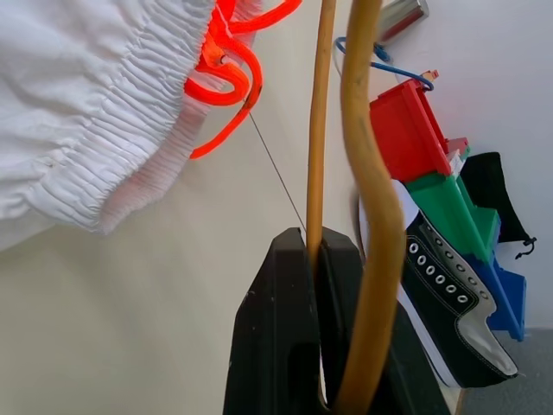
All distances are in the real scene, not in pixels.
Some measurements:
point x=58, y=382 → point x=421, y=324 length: 0.34 m
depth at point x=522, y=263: 0.58 m
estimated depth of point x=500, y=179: 0.55 m
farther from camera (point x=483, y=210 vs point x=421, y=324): point x=483, y=210
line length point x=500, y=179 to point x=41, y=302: 0.62 m
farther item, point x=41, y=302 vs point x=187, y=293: point x=187, y=293
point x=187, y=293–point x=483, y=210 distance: 0.52 m
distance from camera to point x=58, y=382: 0.15 m
